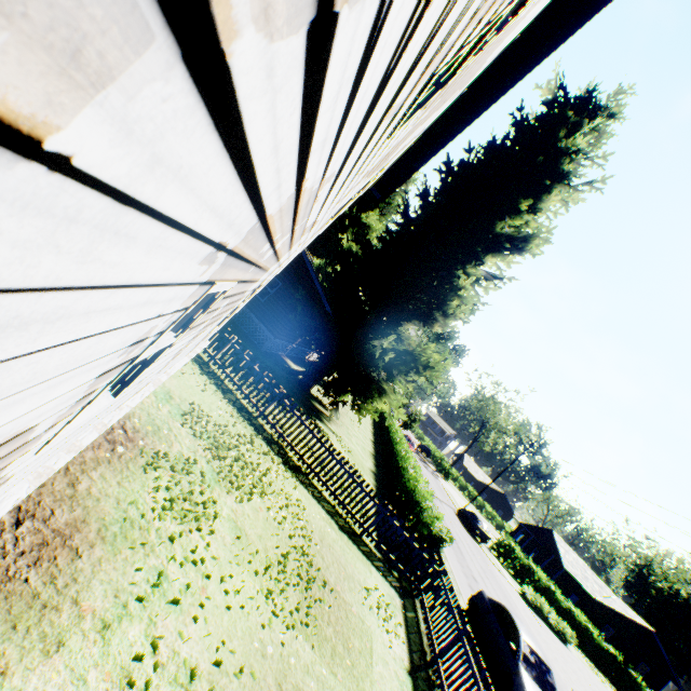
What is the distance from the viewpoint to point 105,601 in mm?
3766

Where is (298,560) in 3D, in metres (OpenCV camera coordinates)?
(-0.98, 4.49, 7.20)

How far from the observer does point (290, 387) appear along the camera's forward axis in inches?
751

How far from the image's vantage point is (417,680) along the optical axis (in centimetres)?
739

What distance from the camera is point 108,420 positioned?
14.2 feet

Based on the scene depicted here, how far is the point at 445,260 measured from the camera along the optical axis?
718 inches

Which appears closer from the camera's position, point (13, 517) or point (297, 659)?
point (13, 517)

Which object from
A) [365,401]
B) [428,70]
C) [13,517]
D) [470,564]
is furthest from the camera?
[470,564]

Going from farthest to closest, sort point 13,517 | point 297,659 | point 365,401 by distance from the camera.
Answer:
point 365,401
point 297,659
point 13,517

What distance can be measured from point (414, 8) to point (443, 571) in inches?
507

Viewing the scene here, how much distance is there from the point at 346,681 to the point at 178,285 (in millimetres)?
7233

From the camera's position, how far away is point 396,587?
1015 centimetres

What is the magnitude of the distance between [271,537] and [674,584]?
3221 inches

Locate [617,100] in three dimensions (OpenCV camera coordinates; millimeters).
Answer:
(16394, -14765, 20859)

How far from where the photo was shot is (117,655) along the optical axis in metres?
3.48

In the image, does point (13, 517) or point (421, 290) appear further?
point (421, 290)

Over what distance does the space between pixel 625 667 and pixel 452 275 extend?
143 ft

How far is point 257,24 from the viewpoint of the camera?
505 mm

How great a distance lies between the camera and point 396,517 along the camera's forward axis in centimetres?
1099

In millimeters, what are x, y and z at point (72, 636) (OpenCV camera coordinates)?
(-2620, 2796, 3320)

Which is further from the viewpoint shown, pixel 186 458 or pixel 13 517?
pixel 186 458

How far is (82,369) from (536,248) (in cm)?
2300

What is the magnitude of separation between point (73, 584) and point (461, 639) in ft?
27.6
